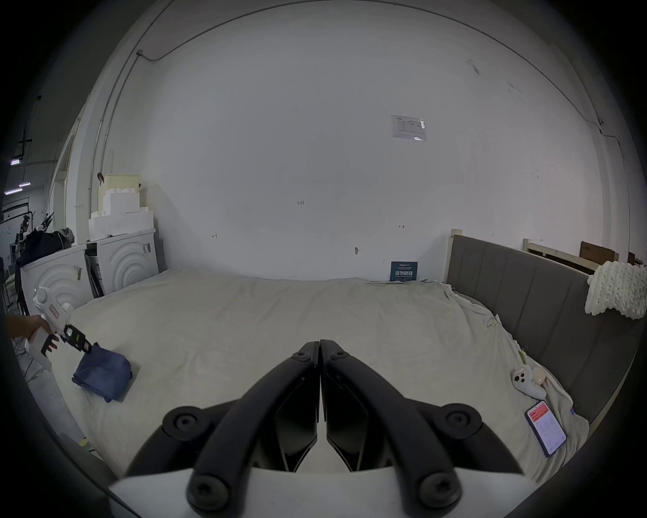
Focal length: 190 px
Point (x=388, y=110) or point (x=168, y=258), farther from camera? point (x=168, y=258)
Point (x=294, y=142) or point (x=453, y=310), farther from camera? point (x=294, y=142)
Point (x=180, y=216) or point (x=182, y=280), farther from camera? point (x=180, y=216)
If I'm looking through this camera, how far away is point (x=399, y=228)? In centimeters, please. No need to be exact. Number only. 110
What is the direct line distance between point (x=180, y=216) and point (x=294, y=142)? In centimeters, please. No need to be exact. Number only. 105
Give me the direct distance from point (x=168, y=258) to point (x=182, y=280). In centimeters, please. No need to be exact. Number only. 57
